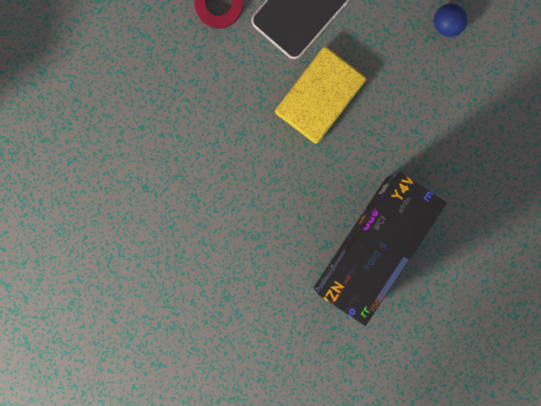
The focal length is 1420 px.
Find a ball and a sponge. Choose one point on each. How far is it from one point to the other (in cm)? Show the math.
Ball: pixel (450, 20), depth ≈ 166.5 cm
Sponge: pixel (320, 95), depth ≈ 167.6 cm
Offset across the image ≈ 17.5 cm
Depth offset = 167.6 − 166.5 = 1.1 cm
Straight-line distance = √(offset across the image² + depth offset²) = √(17.5² + 1.1²) = 17.5 cm
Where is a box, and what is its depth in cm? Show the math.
Pixel: (379, 247)
Opposite edges: (338, 308), (420, 185)
Span in pixels = √((420 − 338)² + (308 − 185)²) = 148 px
Physical span ≈ 15.8 cm
Depth = focal length × physical span / span in pixels = 1420 × 15.8 / 148 = 151.6 cm
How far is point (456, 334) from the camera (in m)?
1.699
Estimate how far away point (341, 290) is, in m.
1.511
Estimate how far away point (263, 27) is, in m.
1.696
